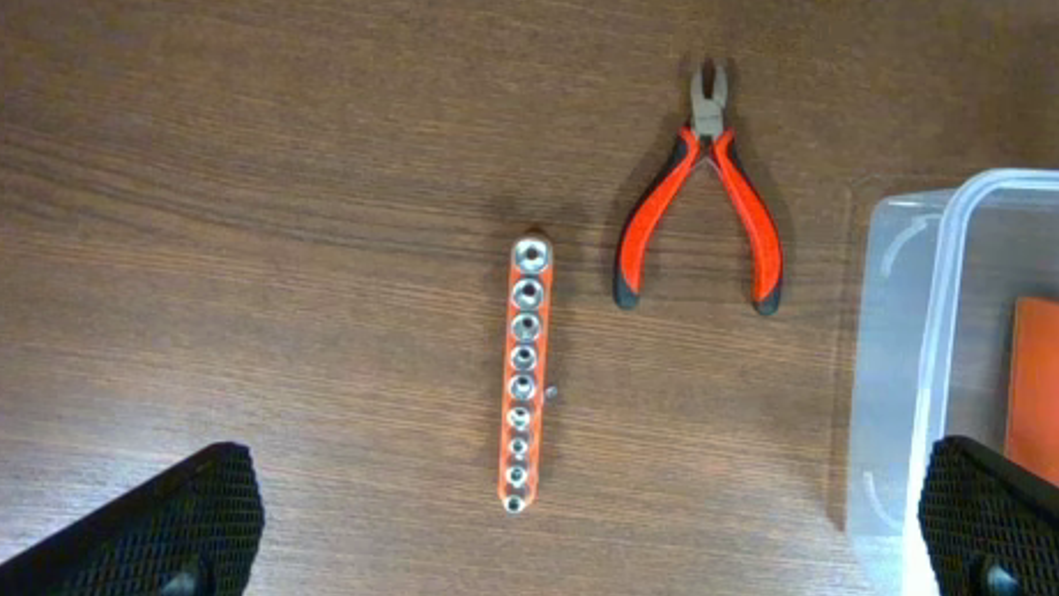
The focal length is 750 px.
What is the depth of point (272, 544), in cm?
33.8
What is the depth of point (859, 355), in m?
0.337
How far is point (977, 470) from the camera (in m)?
0.083
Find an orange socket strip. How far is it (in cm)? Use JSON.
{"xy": [530, 279], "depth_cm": 31.6}
